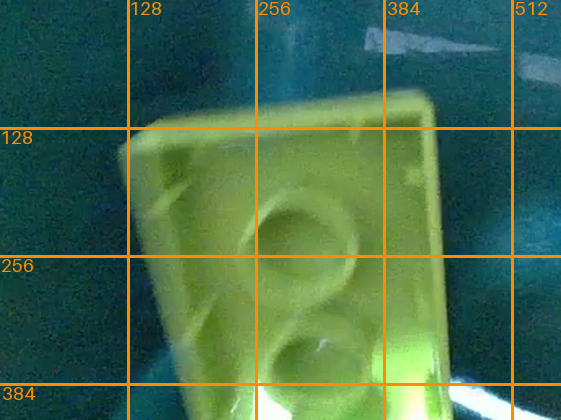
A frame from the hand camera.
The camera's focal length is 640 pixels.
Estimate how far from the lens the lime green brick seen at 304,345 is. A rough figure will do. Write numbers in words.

nine centimetres

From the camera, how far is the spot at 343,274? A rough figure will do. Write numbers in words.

eight centimetres

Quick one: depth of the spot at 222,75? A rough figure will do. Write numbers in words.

nine centimetres

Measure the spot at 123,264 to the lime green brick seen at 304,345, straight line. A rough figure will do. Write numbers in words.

three centimetres

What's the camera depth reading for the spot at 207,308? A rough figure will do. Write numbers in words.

eight centimetres

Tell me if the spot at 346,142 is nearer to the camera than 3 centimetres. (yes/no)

no

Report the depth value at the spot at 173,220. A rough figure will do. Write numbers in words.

eight centimetres

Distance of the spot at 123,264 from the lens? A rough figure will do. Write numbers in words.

nine centimetres

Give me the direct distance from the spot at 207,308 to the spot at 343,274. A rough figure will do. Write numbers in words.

two centimetres

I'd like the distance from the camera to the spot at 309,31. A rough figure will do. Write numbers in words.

nine centimetres

